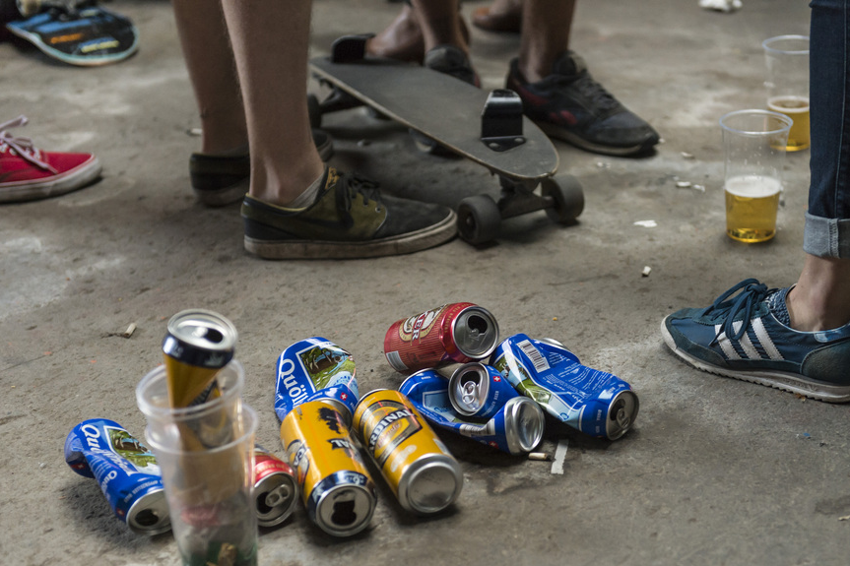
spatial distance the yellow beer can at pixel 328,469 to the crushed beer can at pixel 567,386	1 ft
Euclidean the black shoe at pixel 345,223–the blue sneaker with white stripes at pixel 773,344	2 ft
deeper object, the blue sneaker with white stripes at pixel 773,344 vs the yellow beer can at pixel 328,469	The blue sneaker with white stripes
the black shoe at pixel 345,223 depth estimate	6 ft
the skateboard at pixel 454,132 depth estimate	6 ft
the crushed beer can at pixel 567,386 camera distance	5 ft
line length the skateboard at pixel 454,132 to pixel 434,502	3 ft
